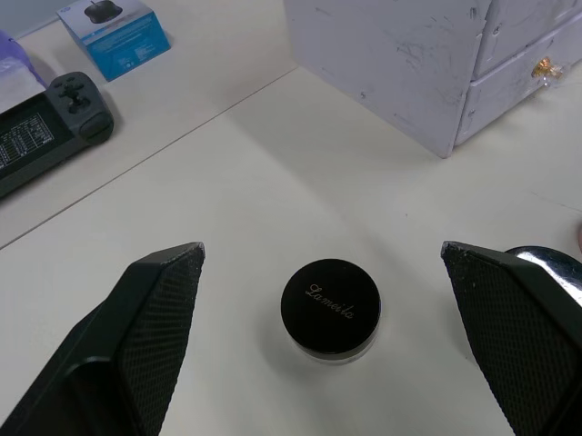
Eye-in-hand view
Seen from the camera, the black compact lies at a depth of 19 centimeters.
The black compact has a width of 5 centimeters.
